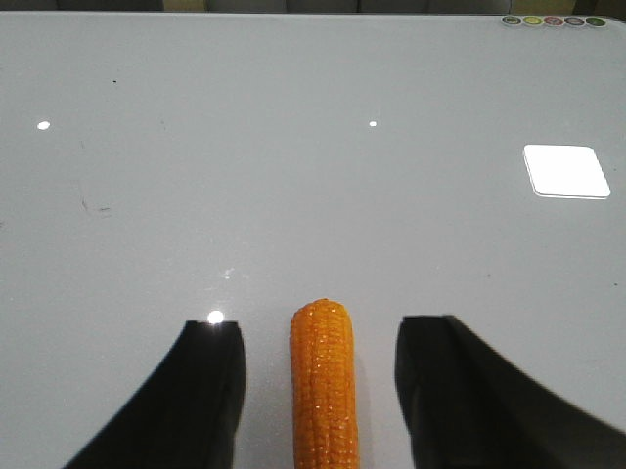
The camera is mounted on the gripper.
How much greater is the camera distance to the surface at (225, 138) than to the surface at (397, 255)? (Unit: centimetres) Digits only.
Answer:
11.0
distance camera the surface at (52, 114)
(Unit: centimetres) Digits only.
Answer:
56.1
What is the depth value of the surface at (148, 85)? (Unit: centimetres) Digits only.
Answer:
59.7
Report the point-to-point distance between the surface at (365, 238) and the surface at (225, 138). (Unit: centimetres) Digits only.
Answer:
20.3
